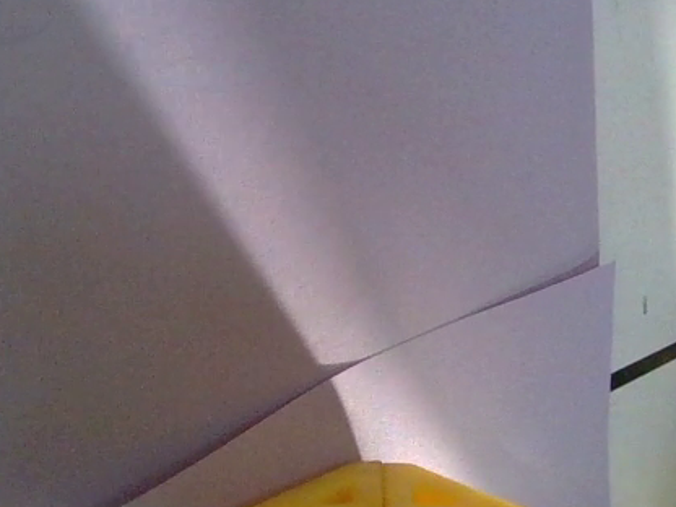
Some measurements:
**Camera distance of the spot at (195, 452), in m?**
0.078 m

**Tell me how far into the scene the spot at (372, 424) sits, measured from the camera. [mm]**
92 mm

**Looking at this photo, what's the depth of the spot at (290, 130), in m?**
0.078 m

